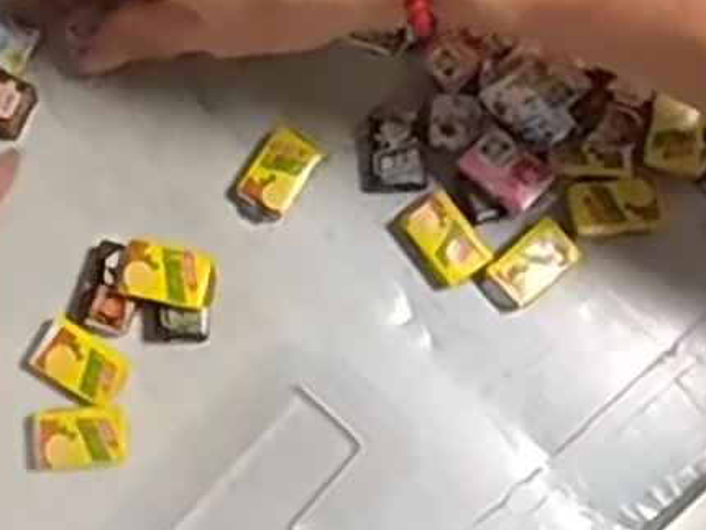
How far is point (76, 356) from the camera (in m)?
0.365
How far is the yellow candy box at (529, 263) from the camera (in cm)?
37.5
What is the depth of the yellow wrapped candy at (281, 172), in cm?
38.2
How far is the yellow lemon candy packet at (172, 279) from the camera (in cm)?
36.4
